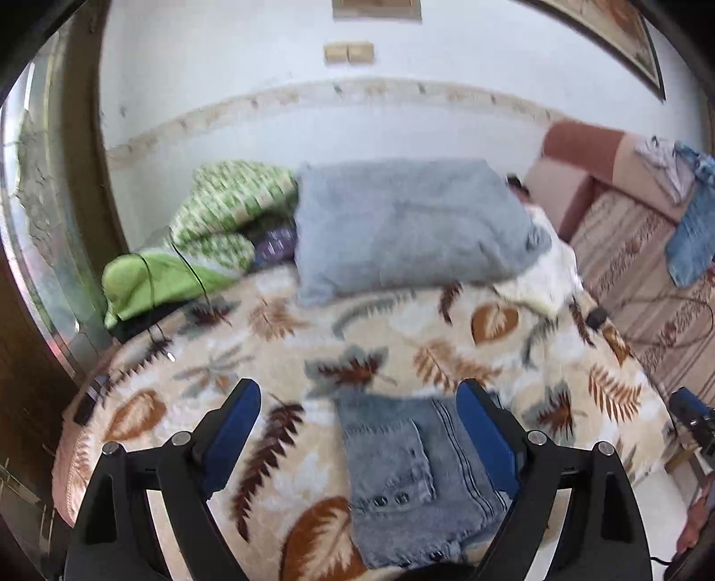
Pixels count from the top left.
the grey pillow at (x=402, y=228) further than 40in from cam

No.

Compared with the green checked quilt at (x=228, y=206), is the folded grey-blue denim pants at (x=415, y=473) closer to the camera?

Yes.

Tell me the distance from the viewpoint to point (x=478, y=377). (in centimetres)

41.9cm.

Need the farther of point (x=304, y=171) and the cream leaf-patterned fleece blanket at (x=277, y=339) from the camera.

Point (x=304, y=171).

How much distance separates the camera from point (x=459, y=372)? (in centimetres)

44.2cm.

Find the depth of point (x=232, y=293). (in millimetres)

652mm.

